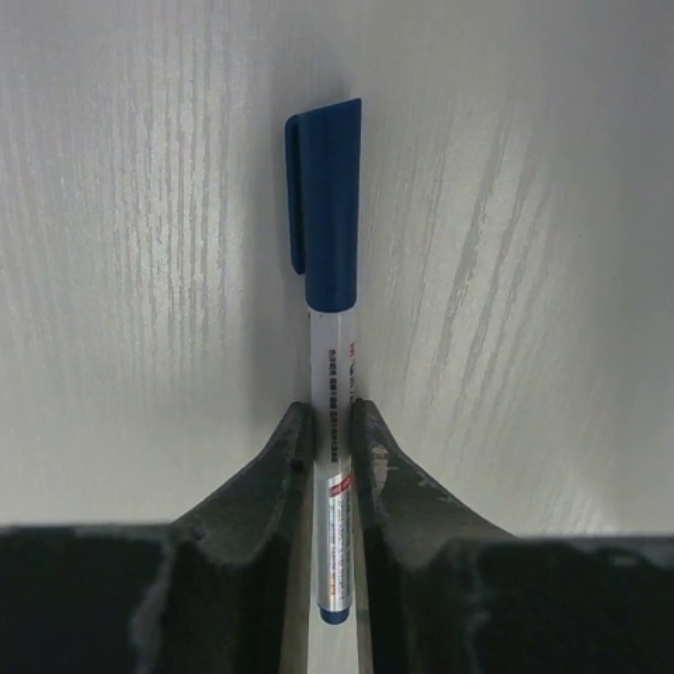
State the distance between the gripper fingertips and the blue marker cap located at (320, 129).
approx. 0.068 m
